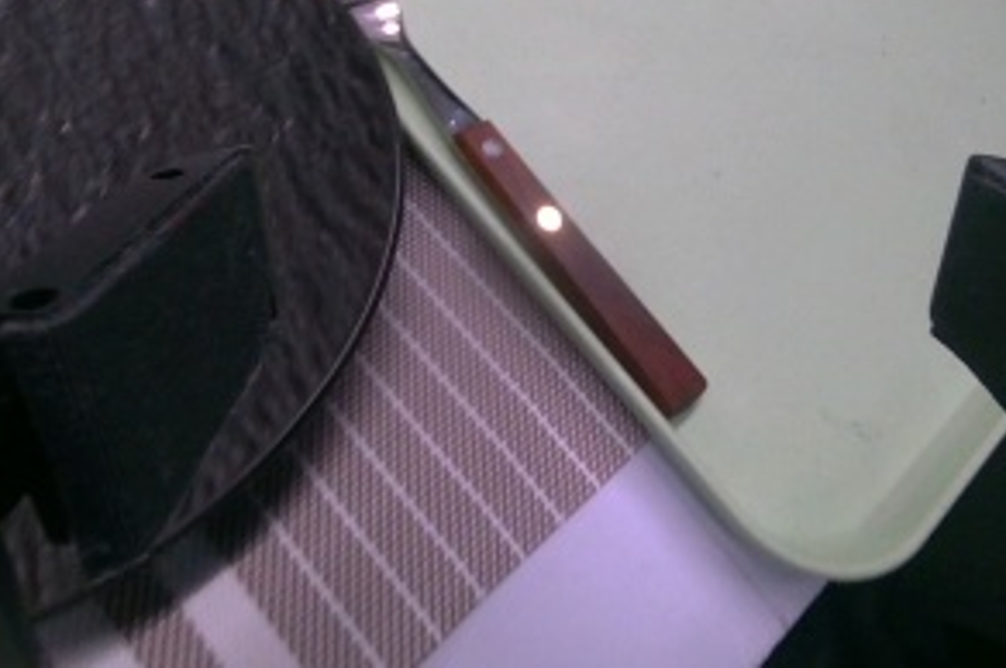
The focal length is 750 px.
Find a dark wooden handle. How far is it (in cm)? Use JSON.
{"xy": [577, 266], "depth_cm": 20.1}
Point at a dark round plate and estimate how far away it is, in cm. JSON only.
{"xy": [80, 32], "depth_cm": 20.1}
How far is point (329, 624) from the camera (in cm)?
15.9
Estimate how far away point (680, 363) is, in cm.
19.4
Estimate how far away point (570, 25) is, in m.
0.256
